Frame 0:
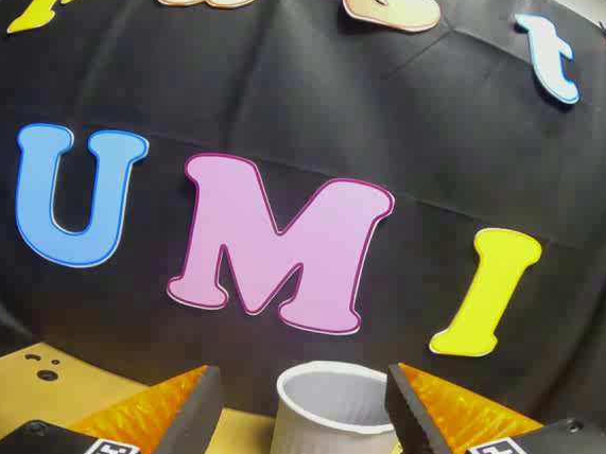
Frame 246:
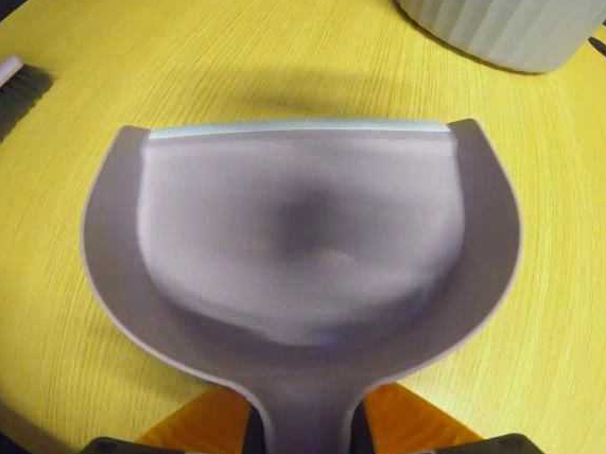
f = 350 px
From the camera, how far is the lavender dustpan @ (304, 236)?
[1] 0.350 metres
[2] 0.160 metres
2

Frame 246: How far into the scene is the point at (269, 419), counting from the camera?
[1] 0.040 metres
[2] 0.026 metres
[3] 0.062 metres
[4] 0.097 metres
4

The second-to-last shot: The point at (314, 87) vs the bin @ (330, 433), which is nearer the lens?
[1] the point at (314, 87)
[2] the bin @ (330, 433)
2

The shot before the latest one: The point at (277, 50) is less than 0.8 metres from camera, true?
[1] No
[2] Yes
2

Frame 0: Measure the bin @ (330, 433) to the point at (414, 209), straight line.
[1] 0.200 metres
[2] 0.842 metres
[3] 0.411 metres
3

